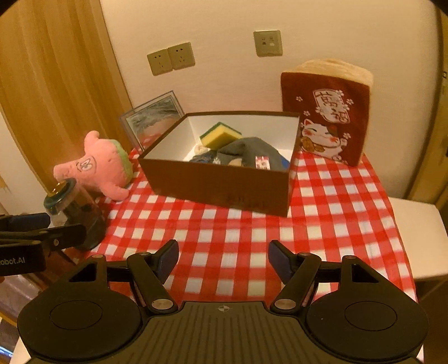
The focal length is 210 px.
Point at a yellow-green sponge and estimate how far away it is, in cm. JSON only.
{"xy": [220, 134], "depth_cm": 49.0}
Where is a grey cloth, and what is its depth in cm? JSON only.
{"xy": [245, 148], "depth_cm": 48.6}
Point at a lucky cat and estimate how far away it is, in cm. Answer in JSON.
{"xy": [319, 139], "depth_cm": 48.5}
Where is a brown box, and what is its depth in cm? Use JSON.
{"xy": [263, 191], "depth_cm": 37.4}
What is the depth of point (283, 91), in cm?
46.9
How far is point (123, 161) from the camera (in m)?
0.537
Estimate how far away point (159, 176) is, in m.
0.468
